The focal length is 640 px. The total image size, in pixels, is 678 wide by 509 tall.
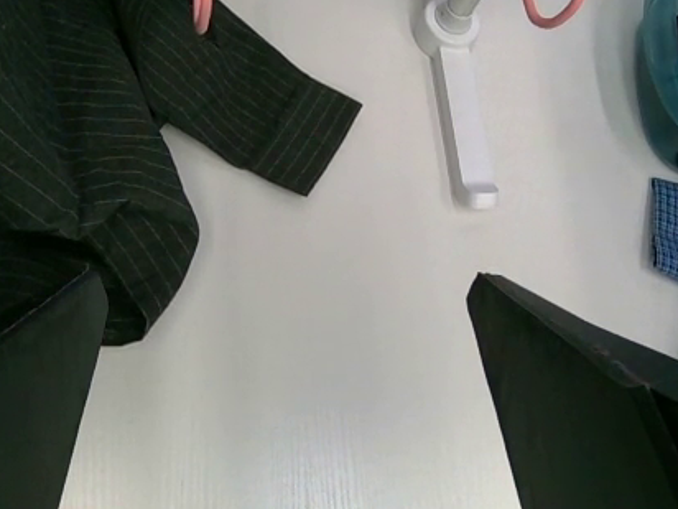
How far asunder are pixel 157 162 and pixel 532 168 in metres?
0.35

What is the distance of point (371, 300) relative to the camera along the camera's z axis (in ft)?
1.71

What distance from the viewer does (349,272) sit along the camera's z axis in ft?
1.72

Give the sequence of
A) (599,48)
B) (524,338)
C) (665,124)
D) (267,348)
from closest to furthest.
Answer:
(524,338)
(267,348)
(665,124)
(599,48)

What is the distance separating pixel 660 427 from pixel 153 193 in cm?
35.5

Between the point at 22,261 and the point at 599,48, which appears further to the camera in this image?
the point at 599,48

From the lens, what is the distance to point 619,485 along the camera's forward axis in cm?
9.0

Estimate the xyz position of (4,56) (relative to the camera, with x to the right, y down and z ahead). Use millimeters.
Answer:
(-157, -92, 283)

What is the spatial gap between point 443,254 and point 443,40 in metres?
0.20

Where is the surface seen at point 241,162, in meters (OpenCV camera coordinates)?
(-0.081, -0.076, 0.522)

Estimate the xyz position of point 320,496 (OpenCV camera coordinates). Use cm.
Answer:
(-1.4, 17.1, 46.8)

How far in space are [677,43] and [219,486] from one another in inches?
20.69

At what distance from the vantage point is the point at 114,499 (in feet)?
1.43

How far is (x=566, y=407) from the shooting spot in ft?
0.34

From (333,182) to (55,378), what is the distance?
437 mm

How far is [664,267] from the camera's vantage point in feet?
1.91

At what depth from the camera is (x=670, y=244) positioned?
589 mm

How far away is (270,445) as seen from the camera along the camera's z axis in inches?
18.50

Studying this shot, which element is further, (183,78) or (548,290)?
(548,290)

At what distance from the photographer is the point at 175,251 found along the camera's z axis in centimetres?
43.5

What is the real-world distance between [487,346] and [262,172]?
39.9 cm

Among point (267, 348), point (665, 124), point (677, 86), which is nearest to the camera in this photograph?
point (267, 348)

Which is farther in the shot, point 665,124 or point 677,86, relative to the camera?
point 665,124
